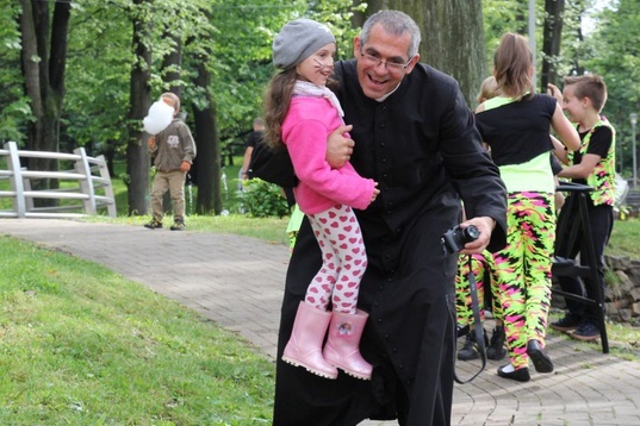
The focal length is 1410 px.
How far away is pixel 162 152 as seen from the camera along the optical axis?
19411 mm

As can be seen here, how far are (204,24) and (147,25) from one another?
2274mm

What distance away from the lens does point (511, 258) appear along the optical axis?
901 cm

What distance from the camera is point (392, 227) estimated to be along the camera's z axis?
6.32 metres

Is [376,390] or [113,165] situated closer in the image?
[376,390]

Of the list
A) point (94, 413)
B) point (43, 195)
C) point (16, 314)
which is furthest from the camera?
point (43, 195)

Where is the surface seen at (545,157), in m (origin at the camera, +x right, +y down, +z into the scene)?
(1.44, -0.35, 9.04)

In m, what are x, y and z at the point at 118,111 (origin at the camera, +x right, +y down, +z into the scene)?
(-5.53, -2.80, 38.53)

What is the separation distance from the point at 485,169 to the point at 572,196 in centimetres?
469

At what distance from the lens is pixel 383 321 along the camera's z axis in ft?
20.5

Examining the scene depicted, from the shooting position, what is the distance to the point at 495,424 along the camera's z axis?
706 centimetres

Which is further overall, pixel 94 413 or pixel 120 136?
pixel 120 136

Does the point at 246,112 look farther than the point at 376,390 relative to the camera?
Yes

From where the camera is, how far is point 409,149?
250 inches

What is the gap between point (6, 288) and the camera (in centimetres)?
1015

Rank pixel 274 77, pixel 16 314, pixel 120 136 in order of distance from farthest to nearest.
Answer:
pixel 120 136 → pixel 16 314 → pixel 274 77

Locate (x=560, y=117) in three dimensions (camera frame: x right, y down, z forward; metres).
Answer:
(1.56, -0.62, 9.13)

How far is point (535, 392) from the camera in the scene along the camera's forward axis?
8.35 m

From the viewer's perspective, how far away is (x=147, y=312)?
11121mm

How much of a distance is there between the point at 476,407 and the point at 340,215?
2027 mm

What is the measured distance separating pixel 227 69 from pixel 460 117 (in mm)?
32378

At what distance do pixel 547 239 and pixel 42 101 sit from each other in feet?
70.2

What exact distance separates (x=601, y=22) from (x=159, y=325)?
5456 cm
